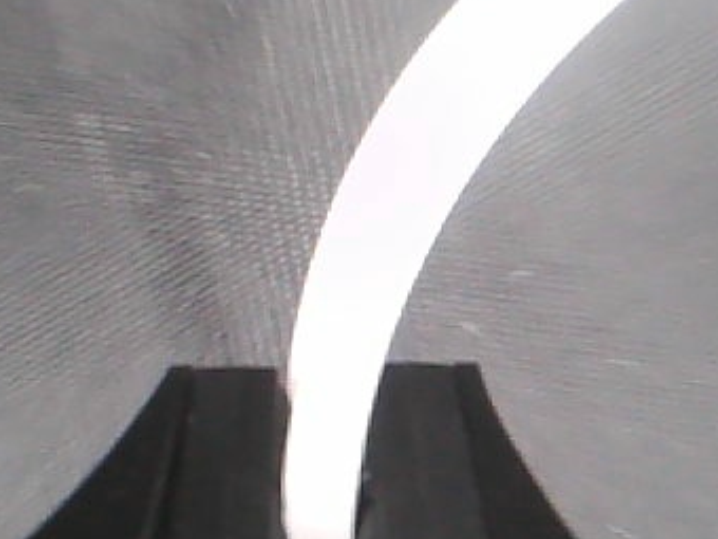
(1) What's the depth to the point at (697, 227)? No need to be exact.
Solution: About 0.19 meters.
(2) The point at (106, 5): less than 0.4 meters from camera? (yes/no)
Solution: Yes.
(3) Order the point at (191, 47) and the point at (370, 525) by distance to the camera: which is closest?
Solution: The point at (370, 525).
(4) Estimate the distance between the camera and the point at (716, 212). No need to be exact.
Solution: About 0.19 meters.
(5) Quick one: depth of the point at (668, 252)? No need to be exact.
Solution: About 0.19 meters.
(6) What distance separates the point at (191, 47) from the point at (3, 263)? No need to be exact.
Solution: About 0.05 meters.
